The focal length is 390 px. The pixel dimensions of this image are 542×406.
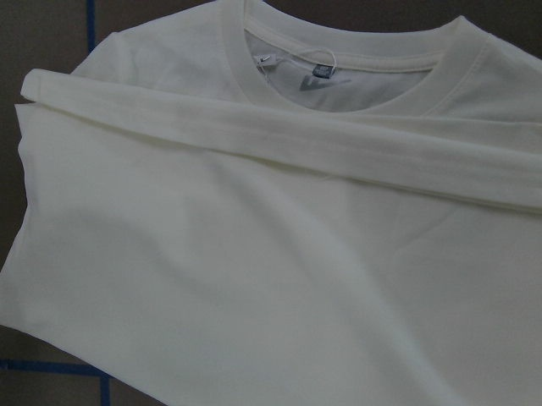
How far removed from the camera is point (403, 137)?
278 mm

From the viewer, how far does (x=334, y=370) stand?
11.23 inches

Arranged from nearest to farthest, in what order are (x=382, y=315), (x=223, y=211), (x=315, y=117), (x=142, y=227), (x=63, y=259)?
(x=382, y=315)
(x=315, y=117)
(x=223, y=211)
(x=142, y=227)
(x=63, y=259)

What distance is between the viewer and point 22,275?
0.385 meters

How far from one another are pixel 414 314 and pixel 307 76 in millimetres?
192

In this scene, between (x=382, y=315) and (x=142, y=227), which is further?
(x=142, y=227)

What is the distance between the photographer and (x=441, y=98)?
272mm

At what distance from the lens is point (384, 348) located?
276 mm

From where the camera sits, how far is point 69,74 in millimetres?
375

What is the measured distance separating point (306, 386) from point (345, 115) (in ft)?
0.669

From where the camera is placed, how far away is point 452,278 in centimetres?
26.6

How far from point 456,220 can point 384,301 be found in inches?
2.94

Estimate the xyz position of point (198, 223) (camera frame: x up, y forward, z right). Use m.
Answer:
(-0.018, 0.327, -0.061)

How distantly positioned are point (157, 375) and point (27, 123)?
276mm

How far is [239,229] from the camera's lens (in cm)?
31.6

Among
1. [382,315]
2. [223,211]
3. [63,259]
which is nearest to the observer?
[382,315]

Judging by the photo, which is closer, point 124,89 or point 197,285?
point 197,285

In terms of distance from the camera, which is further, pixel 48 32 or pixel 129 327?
pixel 48 32

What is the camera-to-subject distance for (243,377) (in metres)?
0.305

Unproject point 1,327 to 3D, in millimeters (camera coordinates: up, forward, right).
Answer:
(-127, 393, -273)

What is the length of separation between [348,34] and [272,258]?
0.180m

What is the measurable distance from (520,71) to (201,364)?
31.7cm

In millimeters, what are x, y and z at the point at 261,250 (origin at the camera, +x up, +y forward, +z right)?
(-39, 310, -9)
